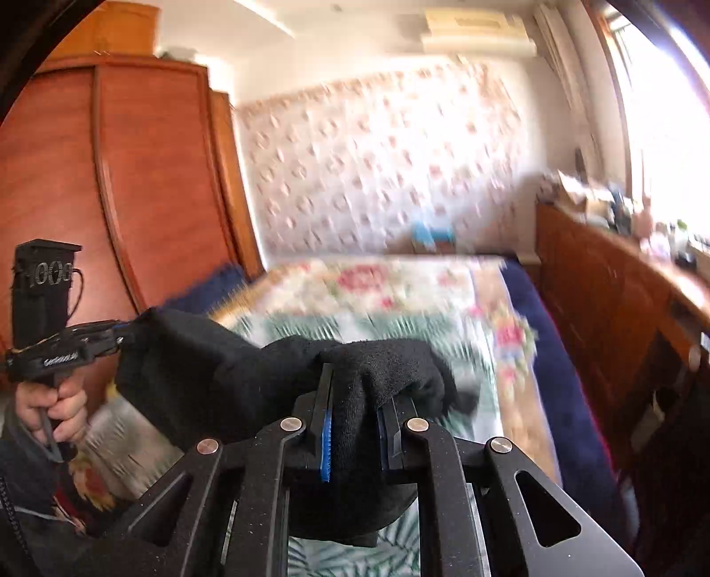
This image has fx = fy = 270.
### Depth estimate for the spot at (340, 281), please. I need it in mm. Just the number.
1498

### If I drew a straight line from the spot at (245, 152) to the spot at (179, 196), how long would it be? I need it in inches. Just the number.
49.0

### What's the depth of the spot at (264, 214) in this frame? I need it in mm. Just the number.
2344

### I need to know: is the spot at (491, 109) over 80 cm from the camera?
Yes

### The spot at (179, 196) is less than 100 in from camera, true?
Yes

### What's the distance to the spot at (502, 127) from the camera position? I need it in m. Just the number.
1.554

